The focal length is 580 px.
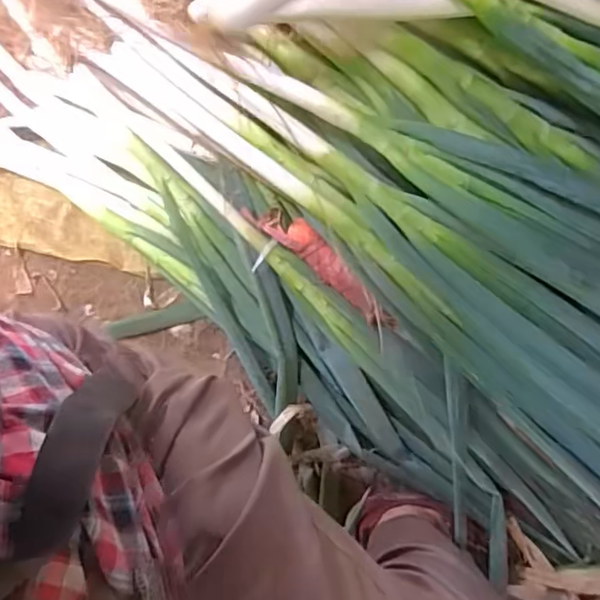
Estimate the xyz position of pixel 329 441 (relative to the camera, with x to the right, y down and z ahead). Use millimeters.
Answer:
(36, 173, 712)

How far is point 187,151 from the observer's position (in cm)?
70.6

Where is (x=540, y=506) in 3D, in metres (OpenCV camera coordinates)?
(0.275, 0.236, 0.667)

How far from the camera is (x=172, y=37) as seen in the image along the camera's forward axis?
2.034ft

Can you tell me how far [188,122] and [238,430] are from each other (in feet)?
1.333

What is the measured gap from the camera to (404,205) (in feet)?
1.966

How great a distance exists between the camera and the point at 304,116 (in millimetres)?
609

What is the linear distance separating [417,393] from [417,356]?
0.044 metres

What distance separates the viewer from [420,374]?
67.1 cm

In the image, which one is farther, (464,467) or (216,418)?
(464,467)

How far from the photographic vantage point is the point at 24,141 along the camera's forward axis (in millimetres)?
831

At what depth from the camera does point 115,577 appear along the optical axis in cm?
28.7

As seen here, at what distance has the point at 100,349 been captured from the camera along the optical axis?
0.410 m

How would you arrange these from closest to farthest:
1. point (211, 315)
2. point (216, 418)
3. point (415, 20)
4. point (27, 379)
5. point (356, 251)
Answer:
1. point (27, 379)
2. point (216, 418)
3. point (415, 20)
4. point (356, 251)
5. point (211, 315)

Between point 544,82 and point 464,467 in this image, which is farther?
point 464,467

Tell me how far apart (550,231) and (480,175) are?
0.089 m

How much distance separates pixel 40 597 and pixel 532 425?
53.6 cm

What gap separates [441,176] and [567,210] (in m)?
0.127

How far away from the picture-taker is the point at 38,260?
0.818m

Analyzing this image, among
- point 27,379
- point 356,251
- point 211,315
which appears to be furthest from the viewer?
point 211,315

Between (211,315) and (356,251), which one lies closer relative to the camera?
(356,251)

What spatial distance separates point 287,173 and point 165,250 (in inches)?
8.81

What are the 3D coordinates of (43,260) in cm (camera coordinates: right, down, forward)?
(-36.0, -5.6, 81.8)
